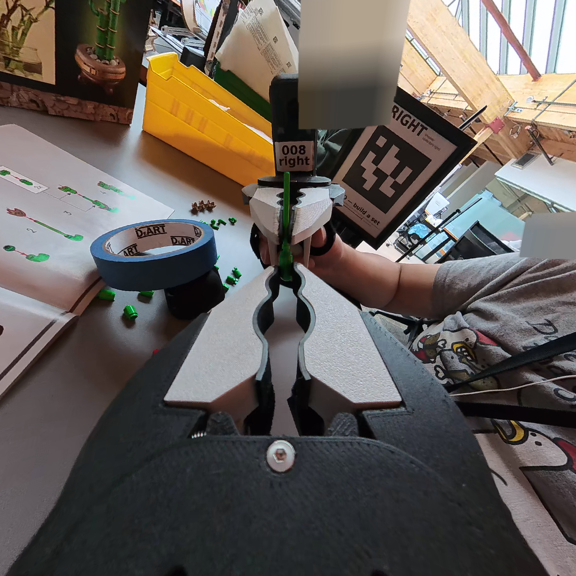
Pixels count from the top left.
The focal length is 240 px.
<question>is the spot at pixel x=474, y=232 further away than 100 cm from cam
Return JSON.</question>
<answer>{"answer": true}</answer>
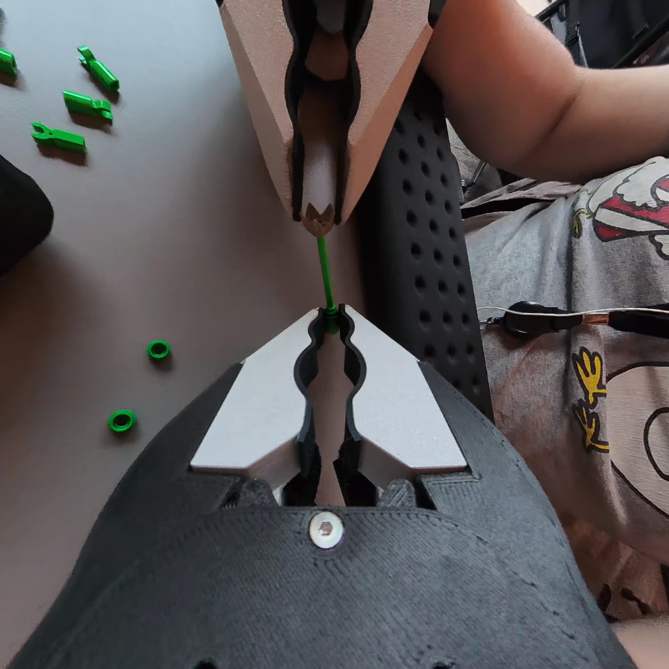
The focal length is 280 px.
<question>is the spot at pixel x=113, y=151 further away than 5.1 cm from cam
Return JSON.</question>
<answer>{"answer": true}</answer>
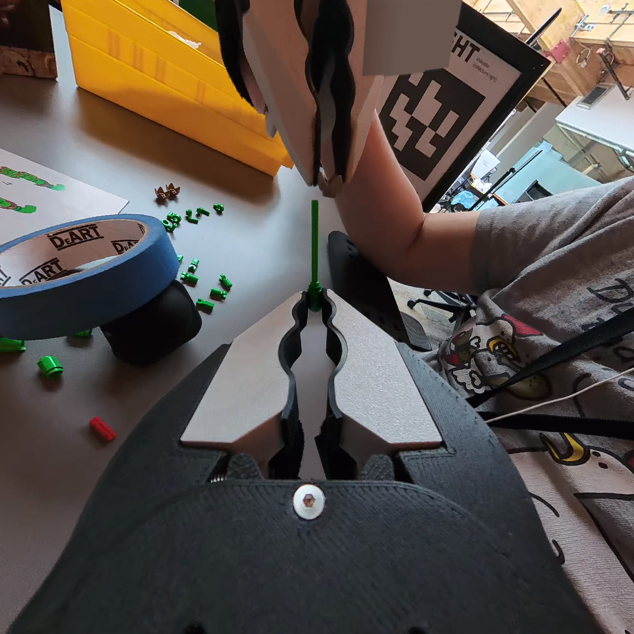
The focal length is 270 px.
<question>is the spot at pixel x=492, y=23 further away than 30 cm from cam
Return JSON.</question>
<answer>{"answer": true}</answer>
